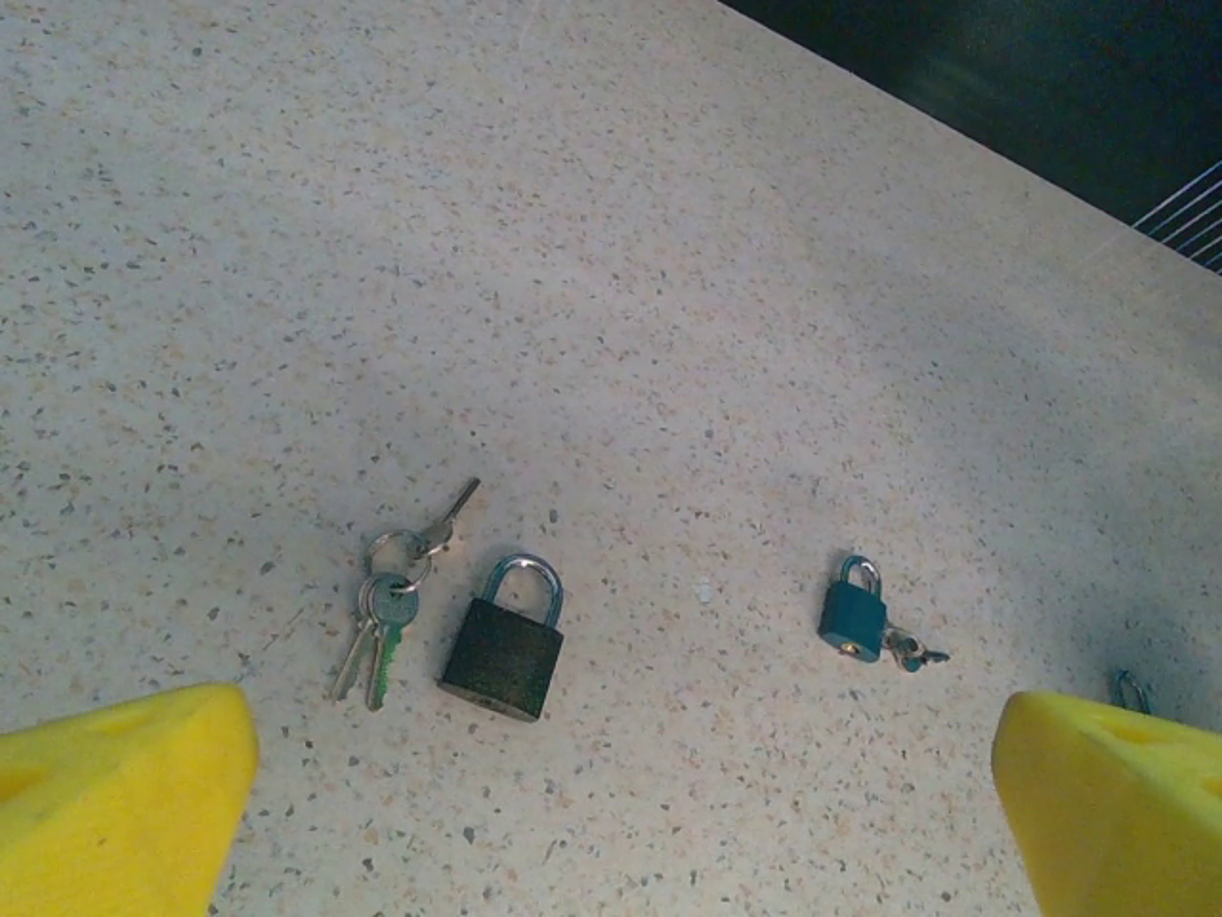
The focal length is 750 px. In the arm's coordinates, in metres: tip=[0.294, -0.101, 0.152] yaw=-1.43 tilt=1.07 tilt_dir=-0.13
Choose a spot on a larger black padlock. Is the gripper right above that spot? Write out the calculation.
Larger black padlock: at (503, 660)
Where the gripper would land: (393, 817)
Error right in the image: about 0.023 m
Error up in the image: about 0.043 m
Image right, in the arm's axes = (cos(yaw), sin(yaw)) = (cos(-1.43), sin(-1.43)) = (0.140, -0.990)
Image up, in the arm's axes = (-sin(yaw), cos(yaw)) = (0.990, 0.140)
Move = error right * image right + error up * image up = 0.023 * (0.140, -0.990) + 0.043 * (0.990, 0.140) = (0.046, -0.017) m
New position = tip + move = (0.294, -0.101) + (0.046, -0.017) = (0.340, -0.118) m
Length of the move = sqrt(0.046^2 + (-0.017)^2) = 0.049 m
Lined up (within 0.02 m)? 0.049 >= 0.02, so no
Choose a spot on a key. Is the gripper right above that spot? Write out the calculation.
Key: at (388, 600)
Where the gripper would land: (393, 817)
Error right in the image: about -0.012 m
Error up in the image: about 0.058 m
Image right, in the arm's axes = (cos(yaw), sin(yaw)) = (cos(-1.43), sin(-1.43)) = (0.140, -0.990)
Image up, in the arm's axes = (-sin(yaw), cos(yaw)) = (0.990, 0.140)
Move = error right * image right + error up * image up = -0.012 * (0.140, -0.990) + 0.058 * (0.990, 0.140) = (0.056, 0.020) m
New position = tip + move = (0.294, -0.101) + (0.056, 0.020) = (0.350, -0.081) m
Length of the move = sqrt(0.056^2 + 0.020^2) = 0.059 m
Lined up (within 0.02 m)? 0.059 >= 0.02, so no
